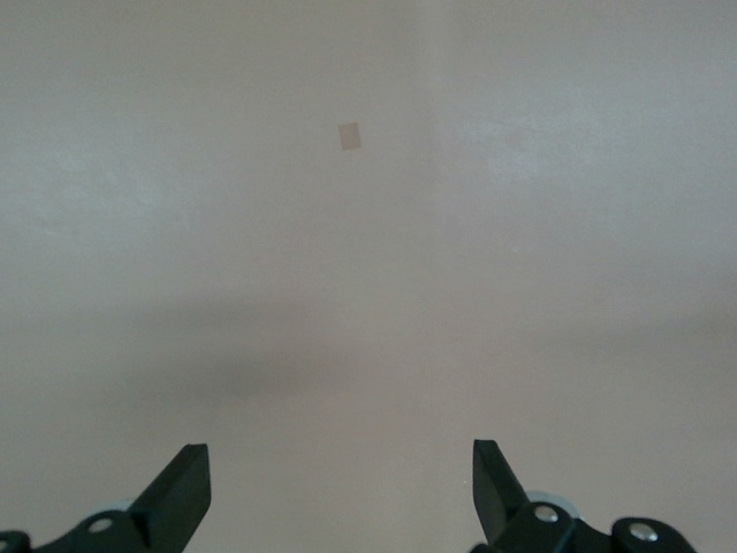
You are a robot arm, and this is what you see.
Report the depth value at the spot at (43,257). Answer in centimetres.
approximately 55.0 centimetres
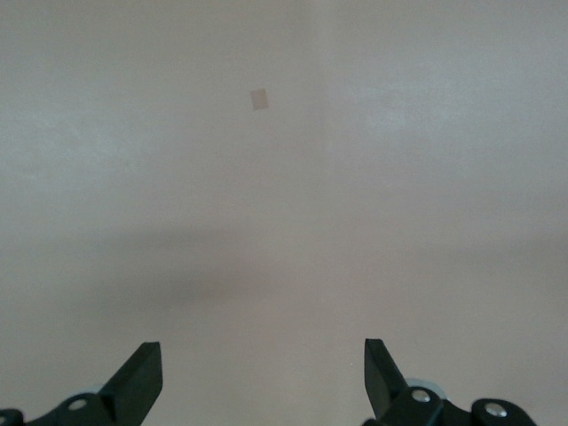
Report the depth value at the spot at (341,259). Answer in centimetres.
approximately 57.1 centimetres
